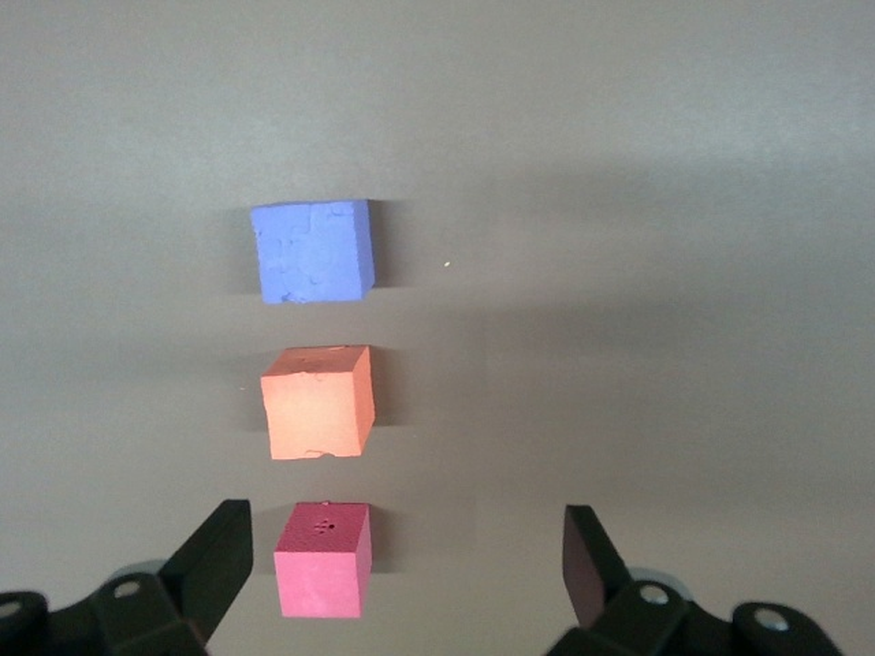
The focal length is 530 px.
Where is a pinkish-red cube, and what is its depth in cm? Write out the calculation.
Pixel: (324, 561)
Edges: (274, 560), (371, 560)
Size in pixels = 371 − 274 = 97 px
Real size ≈ 7.5 cm
Distance from the camera = focal length × real size / size in pixels = 530 × 7.5 / 97 = 41.0 cm
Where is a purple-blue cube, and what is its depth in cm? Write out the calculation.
Pixel: (315, 253)
Edges: (311, 203), (315, 301)
Size in pixels = √((315 − 311)² + (301 − 203)²) = 98 px
Real size ≈ 5.9 cm
Distance from the camera = focal length × real size / size in pixels = 530 × 5.9 / 98 = 31.9 cm
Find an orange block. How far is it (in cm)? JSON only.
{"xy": [319, 402], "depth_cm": 34.5}
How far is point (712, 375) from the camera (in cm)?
39.6
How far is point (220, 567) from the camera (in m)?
0.13
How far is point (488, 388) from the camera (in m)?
0.40
